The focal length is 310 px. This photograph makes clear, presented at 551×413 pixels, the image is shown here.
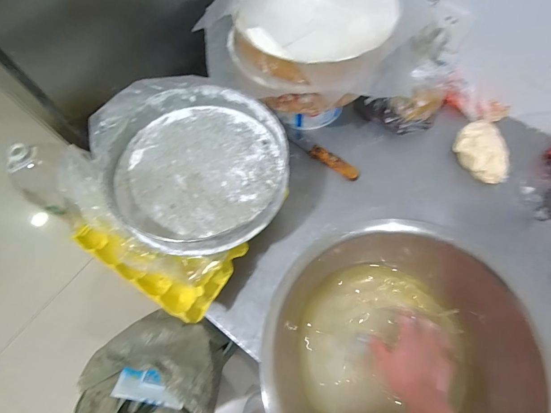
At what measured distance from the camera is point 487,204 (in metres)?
0.685

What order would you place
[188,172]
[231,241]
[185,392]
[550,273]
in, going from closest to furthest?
[231,241], [188,172], [550,273], [185,392]

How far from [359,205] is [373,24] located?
0.350m

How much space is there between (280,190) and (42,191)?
132.1cm

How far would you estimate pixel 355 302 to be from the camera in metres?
0.597

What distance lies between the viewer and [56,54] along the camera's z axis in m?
0.614

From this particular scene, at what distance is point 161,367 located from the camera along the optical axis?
2.825 feet

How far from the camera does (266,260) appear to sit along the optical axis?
2.144 ft

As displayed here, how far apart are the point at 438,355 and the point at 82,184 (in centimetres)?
65.8

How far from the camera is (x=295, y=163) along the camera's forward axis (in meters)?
0.750

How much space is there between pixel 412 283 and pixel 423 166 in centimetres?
28.9

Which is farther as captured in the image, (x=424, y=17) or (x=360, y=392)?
(x=424, y=17)

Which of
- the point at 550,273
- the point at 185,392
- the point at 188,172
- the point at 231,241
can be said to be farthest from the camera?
the point at 185,392

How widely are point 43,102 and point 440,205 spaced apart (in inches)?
33.49

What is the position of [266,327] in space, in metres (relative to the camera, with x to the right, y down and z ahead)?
(-0.014, 0.187, 0.482)

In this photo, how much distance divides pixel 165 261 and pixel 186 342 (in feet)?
1.794

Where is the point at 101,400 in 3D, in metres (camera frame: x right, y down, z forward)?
(-0.529, 0.589, 0.951)

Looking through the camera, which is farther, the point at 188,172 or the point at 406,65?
the point at 406,65

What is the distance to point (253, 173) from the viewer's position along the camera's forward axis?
565mm

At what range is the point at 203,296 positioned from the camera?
1.751ft

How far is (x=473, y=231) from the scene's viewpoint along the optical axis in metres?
0.666

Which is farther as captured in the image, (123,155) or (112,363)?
(112,363)

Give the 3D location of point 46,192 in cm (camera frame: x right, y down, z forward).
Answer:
(-101.2, -6.3, 138.5)
